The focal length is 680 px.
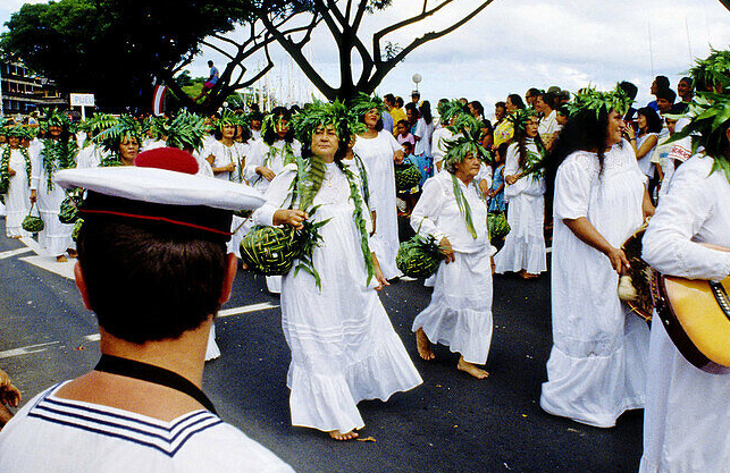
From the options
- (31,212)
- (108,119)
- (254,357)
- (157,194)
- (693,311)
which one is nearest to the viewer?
(157,194)

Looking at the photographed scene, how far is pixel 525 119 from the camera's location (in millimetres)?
8180

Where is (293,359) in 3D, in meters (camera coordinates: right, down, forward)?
(-0.53, 0.92, 5.11)

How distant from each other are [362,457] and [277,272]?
142 centimetres

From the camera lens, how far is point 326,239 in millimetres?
5074

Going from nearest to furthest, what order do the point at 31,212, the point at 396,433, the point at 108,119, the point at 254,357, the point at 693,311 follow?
the point at 693,311 → the point at 396,433 → the point at 254,357 → the point at 108,119 → the point at 31,212

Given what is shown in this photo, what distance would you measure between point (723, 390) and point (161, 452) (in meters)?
2.86

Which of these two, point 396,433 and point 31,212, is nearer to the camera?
point 396,433

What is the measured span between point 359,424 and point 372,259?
1229mm

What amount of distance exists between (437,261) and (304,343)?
5.25ft

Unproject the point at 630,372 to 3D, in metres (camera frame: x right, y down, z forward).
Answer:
(2.07, 1.06, 5.26)

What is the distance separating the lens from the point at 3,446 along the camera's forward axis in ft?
4.35

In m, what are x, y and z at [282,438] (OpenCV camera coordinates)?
(-0.59, 1.45, 4.91)

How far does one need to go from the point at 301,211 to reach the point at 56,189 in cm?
869

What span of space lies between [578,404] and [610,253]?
1201 mm

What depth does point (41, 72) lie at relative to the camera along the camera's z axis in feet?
143

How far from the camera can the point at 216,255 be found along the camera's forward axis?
138 centimetres

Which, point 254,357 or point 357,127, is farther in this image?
point 254,357

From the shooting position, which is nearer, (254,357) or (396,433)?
(396,433)

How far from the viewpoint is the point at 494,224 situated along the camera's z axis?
6651mm

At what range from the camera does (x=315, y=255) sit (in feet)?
16.6

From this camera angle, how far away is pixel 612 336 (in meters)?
5.10

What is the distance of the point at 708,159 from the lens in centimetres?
329
